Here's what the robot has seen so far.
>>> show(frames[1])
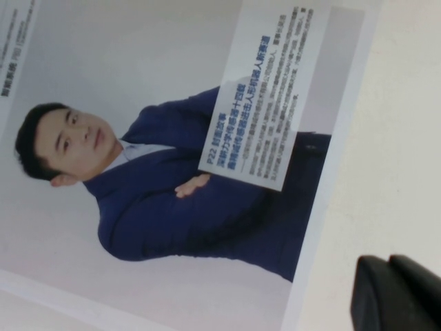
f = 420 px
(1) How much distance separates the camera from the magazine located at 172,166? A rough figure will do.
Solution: Approximately 248 millimeters.
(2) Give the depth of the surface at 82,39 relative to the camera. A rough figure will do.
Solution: Approximately 265 millimeters.
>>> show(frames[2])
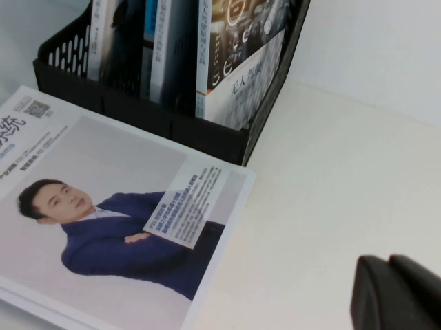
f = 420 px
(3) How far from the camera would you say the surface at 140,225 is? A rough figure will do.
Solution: Approximately 388 millimeters.
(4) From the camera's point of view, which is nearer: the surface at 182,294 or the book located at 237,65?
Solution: The surface at 182,294.
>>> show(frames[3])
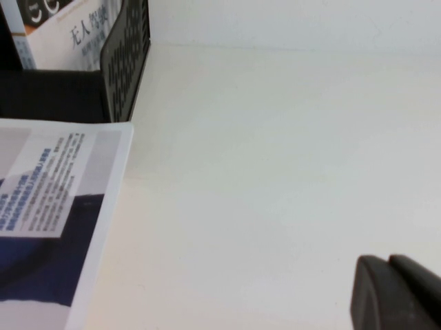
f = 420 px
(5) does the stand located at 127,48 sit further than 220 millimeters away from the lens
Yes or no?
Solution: Yes.
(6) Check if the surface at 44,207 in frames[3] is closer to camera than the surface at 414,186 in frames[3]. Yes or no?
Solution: Yes.
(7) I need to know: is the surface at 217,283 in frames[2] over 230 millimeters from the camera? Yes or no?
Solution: Yes.
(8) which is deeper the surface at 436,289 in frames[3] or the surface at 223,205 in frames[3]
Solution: The surface at 223,205 in frames[3].
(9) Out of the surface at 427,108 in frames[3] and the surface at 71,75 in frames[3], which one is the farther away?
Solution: The surface at 427,108 in frames[3].
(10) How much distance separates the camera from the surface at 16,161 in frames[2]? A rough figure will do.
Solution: Approximately 418 millimeters.
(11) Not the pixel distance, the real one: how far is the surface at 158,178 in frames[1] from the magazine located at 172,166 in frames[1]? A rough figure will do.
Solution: Approximately 11 millimeters.
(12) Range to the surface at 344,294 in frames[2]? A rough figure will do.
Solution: Approximately 422 millimeters.
